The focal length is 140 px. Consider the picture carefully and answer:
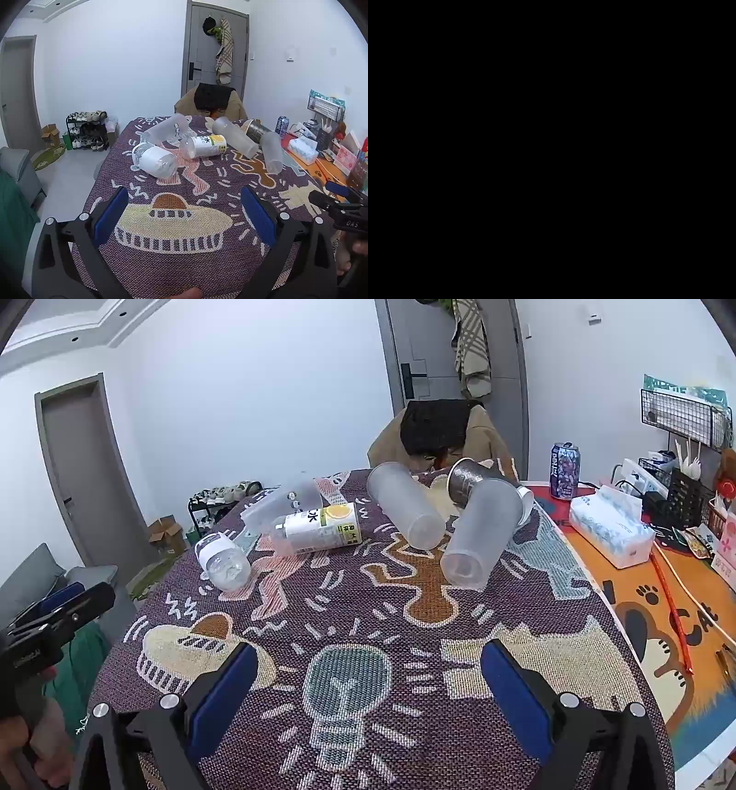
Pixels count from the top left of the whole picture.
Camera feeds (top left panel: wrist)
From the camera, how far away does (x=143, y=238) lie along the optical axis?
0.650 feet

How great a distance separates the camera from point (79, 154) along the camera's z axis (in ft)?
5.387

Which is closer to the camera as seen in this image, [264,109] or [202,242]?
[202,242]

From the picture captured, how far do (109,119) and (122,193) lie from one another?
1958 mm

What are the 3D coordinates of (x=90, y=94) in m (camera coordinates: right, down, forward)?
(-1.306, -0.743, 1.544)

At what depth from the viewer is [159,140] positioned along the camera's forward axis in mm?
478

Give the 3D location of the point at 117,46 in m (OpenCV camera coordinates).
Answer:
(-0.851, -1.289, 1.304)

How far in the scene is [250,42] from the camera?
1399 mm

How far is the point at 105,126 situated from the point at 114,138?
21.5 centimetres

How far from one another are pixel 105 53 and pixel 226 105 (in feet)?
5.379

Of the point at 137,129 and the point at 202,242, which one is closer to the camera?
the point at 202,242

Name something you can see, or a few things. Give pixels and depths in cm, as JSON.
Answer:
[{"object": "draped jacket", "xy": [214, 101], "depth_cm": 106.9}, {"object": "lemon-labelled bottle", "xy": [204, 145], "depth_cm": 39.3}, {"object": "patterned cloth", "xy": [175, 253], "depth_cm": 18.0}, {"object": "dark paper cup", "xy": [255, 131], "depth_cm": 51.5}, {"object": "shoe rack", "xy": [88, 131], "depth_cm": 160.9}, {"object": "white-labelled bottle", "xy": [156, 161], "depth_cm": 30.6}]

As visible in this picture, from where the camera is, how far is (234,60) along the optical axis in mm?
1560

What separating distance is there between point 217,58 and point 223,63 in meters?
0.150

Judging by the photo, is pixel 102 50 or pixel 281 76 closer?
pixel 281 76

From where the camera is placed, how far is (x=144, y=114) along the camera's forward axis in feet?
6.022

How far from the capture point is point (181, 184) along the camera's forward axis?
32.5cm

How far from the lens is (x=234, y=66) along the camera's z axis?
1.611 metres
